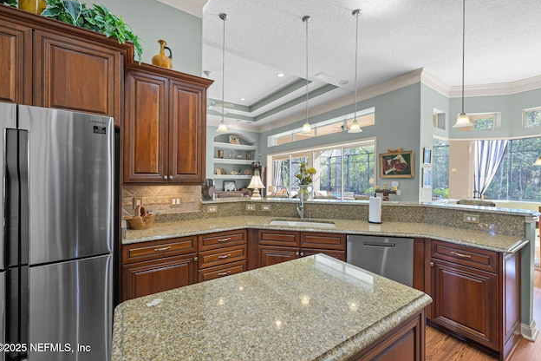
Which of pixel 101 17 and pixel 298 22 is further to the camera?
pixel 298 22

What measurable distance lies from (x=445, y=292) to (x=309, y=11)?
3228 mm

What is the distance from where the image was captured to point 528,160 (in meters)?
5.20

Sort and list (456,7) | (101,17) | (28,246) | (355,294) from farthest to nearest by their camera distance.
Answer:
(456,7)
(101,17)
(28,246)
(355,294)

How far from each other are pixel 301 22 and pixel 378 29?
1.01 meters

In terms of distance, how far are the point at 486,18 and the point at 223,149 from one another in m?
7.22

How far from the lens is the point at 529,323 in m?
2.17

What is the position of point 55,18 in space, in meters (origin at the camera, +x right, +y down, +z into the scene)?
(-1.51, -1.14, 1.72)

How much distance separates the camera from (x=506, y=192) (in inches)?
219

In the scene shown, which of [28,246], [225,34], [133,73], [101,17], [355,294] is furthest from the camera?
[225,34]

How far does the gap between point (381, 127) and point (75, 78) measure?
4.78 meters

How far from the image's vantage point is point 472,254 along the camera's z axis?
1.99m

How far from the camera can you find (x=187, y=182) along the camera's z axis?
8.62 feet

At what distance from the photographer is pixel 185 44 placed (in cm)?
289

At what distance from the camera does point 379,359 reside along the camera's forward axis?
811 mm

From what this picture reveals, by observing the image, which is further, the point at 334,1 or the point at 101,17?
the point at 334,1

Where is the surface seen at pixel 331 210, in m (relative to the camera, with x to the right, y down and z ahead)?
(0.77, 0.37, 3.05)

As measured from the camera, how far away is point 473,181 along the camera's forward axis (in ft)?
19.5

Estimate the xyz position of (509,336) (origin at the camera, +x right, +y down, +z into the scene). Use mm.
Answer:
(1937, 1260, 1967)

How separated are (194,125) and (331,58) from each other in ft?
8.59

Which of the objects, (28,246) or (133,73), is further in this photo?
(133,73)

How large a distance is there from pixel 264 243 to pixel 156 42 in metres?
2.50

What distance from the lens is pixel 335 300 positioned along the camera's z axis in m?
0.95
